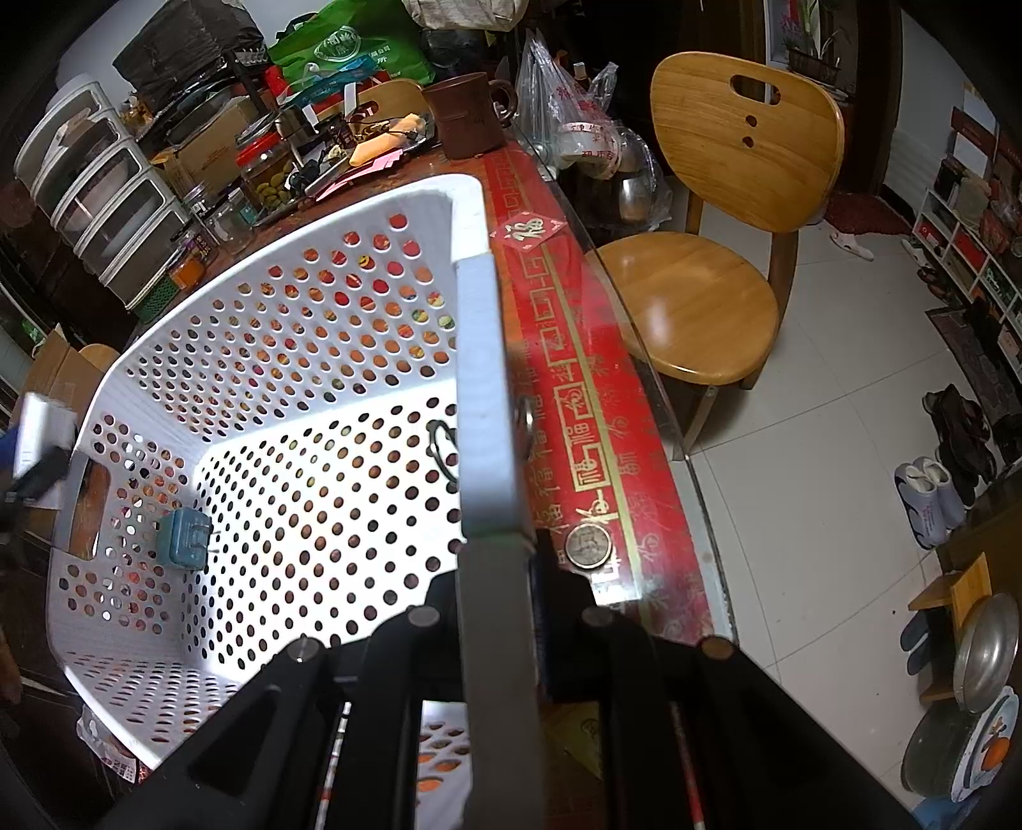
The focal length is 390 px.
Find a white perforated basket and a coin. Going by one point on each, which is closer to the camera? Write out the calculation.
White perforated basket: pixel (278, 405), depth ≈ 23.4 cm
Coin: pixel (587, 546), depth ≈ 17.6 cm
Comparison: 17.6 < 23.4
Closer to the camera: coin
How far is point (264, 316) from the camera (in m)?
0.176
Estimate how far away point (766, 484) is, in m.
0.869
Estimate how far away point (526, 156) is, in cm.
39.1
